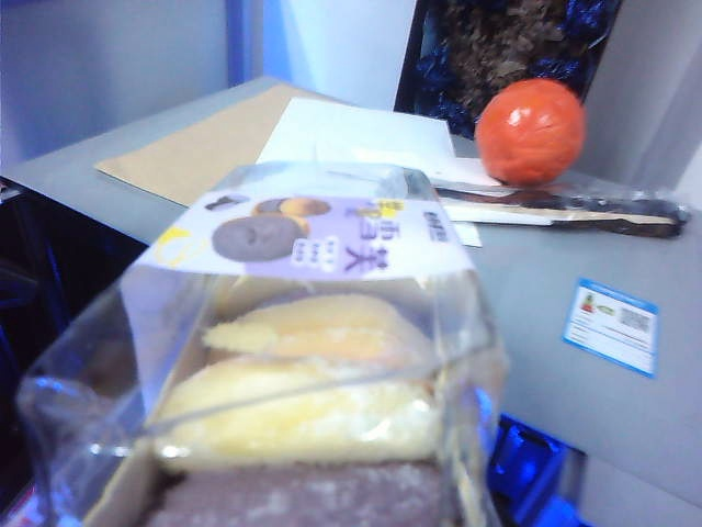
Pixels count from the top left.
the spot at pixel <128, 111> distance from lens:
61 cm
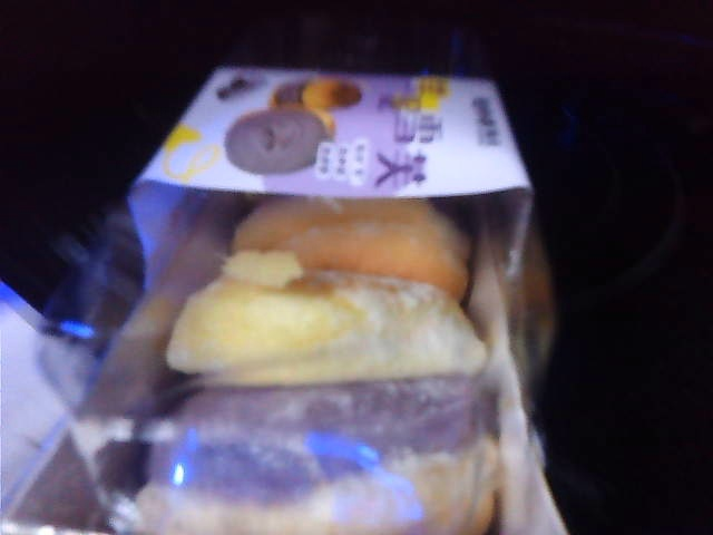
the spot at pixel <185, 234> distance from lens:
9 cm
